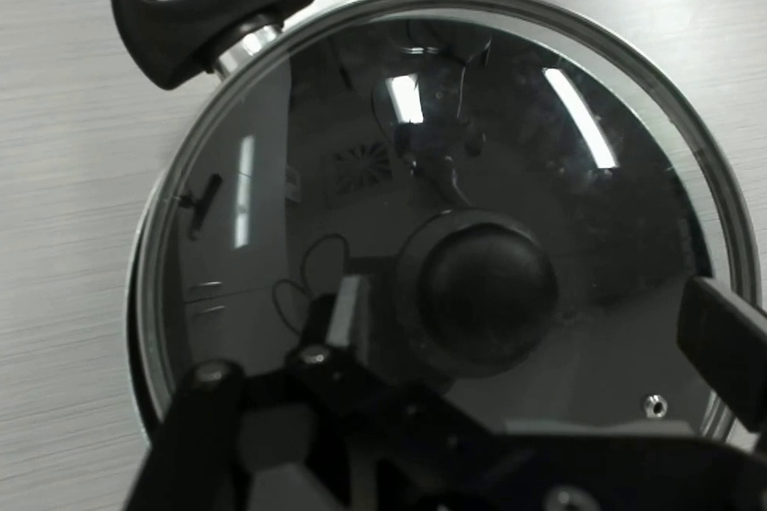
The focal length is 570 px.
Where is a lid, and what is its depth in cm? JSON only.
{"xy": [546, 293], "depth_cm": 18.1}
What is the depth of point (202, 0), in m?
0.224
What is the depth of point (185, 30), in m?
0.223
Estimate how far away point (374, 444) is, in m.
0.092
